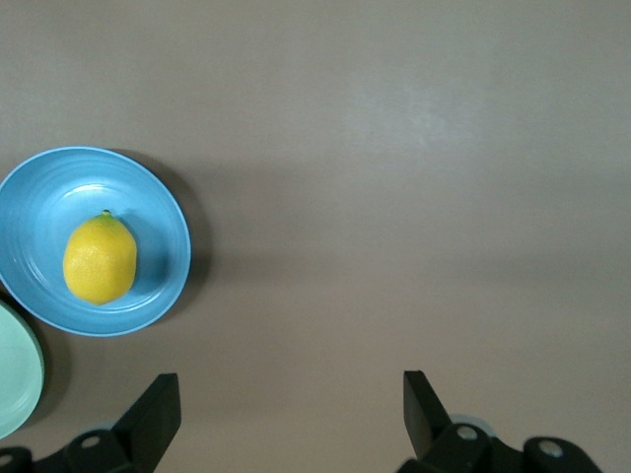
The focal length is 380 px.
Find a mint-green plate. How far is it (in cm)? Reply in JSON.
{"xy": [15, 378], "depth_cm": 41.9}
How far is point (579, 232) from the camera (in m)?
0.429
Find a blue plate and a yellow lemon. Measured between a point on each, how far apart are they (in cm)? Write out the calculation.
Blue plate: pixel (58, 192), depth ≈ 38.4 cm
Yellow lemon: pixel (100, 259), depth ≈ 35.0 cm
Difference across the image ≈ 9.1 cm
Depth difference = 38.4 - 35.0 = 3.4 cm
Total distance = √(difference across the image² + depth difference²) = √(9.1² + 3.4²) = 9.7 cm
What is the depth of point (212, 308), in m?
0.429
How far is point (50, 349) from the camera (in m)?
0.431
